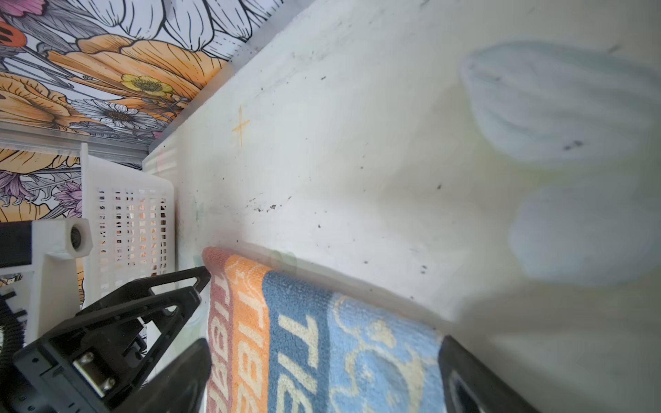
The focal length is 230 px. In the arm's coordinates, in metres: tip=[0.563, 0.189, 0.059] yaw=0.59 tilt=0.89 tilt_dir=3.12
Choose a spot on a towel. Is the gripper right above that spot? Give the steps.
Towel: pixel (308, 350)
Spot straight below the gripper: (367, 324)
Gap right in the image ≈ -0.045 m
Gap up in the image ≈ -0.030 m
Image right, in the arm's axes = (cos(yaw), sin(yaw)) = (cos(0.59), sin(0.59)) = (0.831, 0.556)
Image up, in the arm's axes = (-sin(yaw), cos(yaw)) = (-0.556, 0.831)
Move = gap right × image right + gap up × image up = -0.045 × (0.831, 0.556) + (-0.030) × (-0.556, 0.831) = (-0.021, -0.050) m
Goal = tip + move = (0.563, 0.189) + (-0.021, -0.050) = (0.542, 0.139) m
Length of the move = √((-0.021)² + (-0.050)²) = 0.054 m
Lined up (within 0.02 m)? 0.054 ≥ 0.02, so no
